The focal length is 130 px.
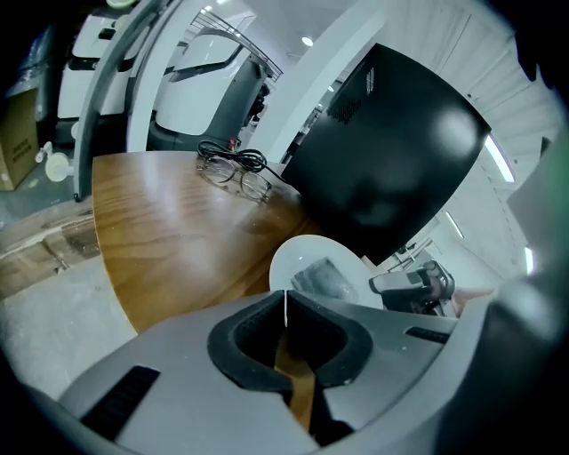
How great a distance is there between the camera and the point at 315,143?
11.88 inches

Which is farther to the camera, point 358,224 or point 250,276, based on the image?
point 358,224

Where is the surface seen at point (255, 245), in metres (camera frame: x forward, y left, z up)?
(0.166, 0.039, -0.025)

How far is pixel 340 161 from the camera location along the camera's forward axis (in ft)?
0.926

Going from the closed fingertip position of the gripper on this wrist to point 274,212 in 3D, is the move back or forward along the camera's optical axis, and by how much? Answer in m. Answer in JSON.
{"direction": "forward", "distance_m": 0.136}

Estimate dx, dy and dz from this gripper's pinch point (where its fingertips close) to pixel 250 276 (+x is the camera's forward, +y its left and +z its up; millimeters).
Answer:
(23, 46, 0)

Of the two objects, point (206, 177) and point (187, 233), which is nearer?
point (187, 233)

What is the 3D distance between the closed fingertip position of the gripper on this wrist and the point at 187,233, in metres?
0.124

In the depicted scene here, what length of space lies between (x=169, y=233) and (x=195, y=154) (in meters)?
0.226

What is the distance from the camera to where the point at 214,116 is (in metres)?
0.836

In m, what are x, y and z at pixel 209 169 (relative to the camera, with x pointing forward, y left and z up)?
(0.231, 0.151, 0.113)

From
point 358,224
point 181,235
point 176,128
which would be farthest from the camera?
point 176,128

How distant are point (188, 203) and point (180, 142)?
1164 millimetres

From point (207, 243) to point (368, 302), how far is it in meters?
0.207

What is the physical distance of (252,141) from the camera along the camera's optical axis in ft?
3.373

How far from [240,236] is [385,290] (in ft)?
0.649

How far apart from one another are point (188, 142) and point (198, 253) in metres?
1.240

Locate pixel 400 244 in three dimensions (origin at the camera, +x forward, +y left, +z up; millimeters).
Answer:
(244, -254, -41)

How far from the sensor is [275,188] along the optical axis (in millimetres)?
327

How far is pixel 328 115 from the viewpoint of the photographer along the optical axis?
26.8cm

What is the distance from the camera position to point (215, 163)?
25.9cm

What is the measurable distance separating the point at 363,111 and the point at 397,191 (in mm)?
201

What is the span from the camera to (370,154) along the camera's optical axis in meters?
0.246

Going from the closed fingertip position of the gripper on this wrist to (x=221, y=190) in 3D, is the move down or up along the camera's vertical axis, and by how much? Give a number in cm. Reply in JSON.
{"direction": "up", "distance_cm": 11.3}

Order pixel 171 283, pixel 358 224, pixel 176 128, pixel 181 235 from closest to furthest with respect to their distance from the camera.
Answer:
1. pixel 171 283
2. pixel 181 235
3. pixel 358 224
4. pixel 176 128

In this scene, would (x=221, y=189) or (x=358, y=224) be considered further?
(x=358, y=224)

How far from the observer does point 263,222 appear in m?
0.208
